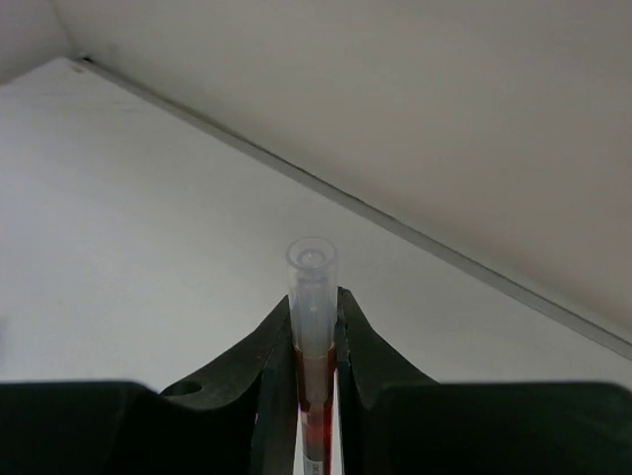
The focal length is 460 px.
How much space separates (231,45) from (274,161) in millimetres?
145

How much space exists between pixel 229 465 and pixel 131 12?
66.9cm

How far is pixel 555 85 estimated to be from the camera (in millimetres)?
317

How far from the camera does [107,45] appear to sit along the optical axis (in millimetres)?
697

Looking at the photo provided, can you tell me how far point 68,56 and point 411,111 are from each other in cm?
64.5

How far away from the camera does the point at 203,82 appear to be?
0.597 m

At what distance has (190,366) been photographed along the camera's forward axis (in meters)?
0.412

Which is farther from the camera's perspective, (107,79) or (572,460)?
(107,79)

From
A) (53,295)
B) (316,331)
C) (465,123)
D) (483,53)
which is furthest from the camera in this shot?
(53,295)

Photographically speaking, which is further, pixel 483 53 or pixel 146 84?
pixel 146 84

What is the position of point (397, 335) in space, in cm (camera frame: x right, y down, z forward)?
(7.7, 9.3, 42.6)

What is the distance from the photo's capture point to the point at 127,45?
25.90 inches

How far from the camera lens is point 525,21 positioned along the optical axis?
0.303m

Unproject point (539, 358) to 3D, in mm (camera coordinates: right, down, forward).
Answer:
(207, 112, 408)

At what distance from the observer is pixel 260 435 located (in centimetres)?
6.8

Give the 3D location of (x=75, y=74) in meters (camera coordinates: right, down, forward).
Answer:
(-0.369, -0.250, 0.707)

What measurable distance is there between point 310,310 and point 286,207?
0.419 metres

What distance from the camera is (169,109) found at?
65.5cm

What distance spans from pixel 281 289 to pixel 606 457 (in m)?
0.436

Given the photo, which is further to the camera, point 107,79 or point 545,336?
point 107,79

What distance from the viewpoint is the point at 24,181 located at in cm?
56.2

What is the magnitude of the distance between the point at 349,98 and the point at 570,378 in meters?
0.337

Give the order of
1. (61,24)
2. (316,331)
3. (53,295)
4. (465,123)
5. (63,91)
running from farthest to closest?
(61,24)
(63,91)
(53,295)
(465,123)
(316,331)
